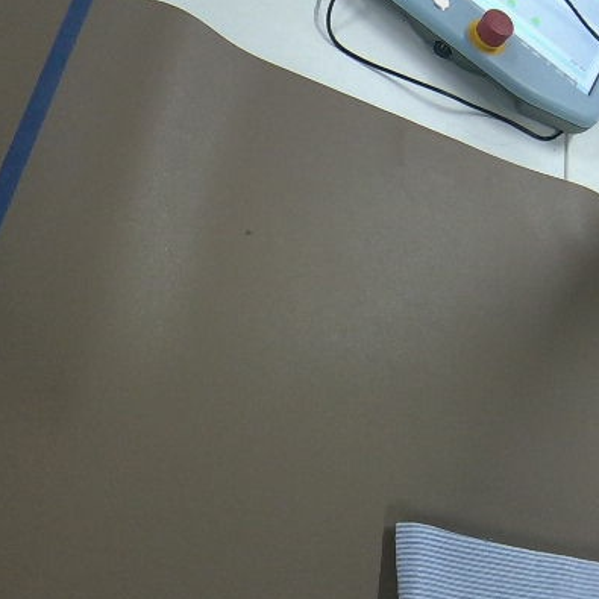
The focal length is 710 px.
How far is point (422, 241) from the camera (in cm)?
41.2
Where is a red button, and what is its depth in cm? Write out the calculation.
Pixel: (493, 28)
Edges: (482, 40), (507, 15)
Span in the image = sqrt((507 - 482)^2 + (40 - 15)^2) = 35 px
Real span ≈ 3.0 cm
Distance from the camera = focal length * real span / span in the image = 710 * 3.0 / 35 = 60.9 cm
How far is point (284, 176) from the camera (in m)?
0.393
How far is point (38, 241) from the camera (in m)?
0.332
